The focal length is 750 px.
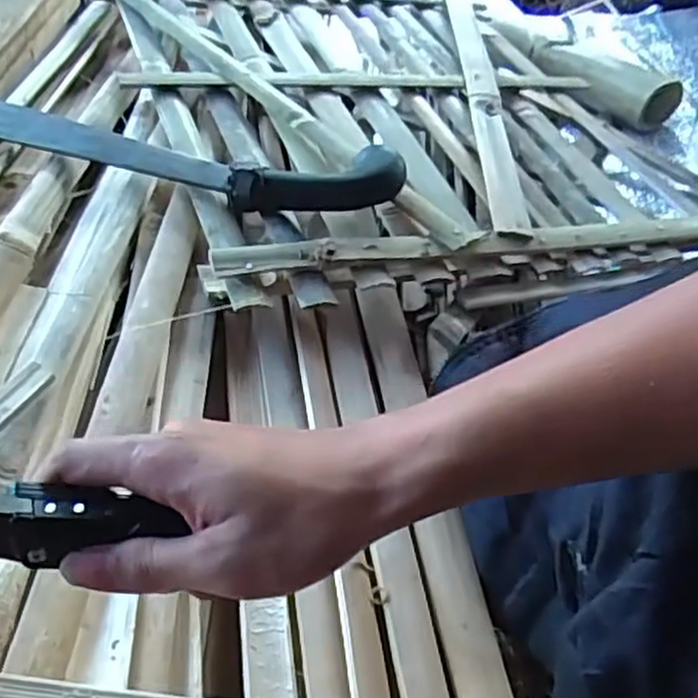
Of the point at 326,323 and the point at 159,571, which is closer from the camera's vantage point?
the point at 159,571

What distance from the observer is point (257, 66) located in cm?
71.3

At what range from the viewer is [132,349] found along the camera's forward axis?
45.4 centimetres

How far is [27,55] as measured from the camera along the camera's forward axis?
2.472 feet

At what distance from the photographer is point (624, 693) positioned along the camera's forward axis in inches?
14.43

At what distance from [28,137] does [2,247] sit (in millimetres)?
133

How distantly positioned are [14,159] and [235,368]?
26.2cm

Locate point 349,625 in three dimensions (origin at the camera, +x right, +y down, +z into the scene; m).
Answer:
(0.000, 0.147, 0.401)

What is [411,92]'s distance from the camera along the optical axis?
763 mm

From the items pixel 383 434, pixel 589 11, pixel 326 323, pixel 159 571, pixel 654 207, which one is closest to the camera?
pixel 159 571

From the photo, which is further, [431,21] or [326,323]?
[431,21]

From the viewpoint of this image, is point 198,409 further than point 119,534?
Yes

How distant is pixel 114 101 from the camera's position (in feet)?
2.138

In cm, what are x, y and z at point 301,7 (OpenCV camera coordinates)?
(-5.4, -38.0, 83.9)

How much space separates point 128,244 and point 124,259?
14 millimetres

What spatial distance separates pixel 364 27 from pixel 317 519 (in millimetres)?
741

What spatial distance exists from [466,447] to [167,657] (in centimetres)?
18.5

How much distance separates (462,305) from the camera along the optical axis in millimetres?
586

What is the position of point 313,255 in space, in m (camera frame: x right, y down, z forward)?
(-0.026, -0.067, 0.538)

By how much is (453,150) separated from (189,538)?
0.545 metres

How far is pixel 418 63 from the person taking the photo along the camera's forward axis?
2.747 ft

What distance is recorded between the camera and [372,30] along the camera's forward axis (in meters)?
0.882

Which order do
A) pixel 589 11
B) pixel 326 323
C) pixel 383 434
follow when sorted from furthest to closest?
1. pixel 589 11
2. pixel 326 323
3. pixel 383 434
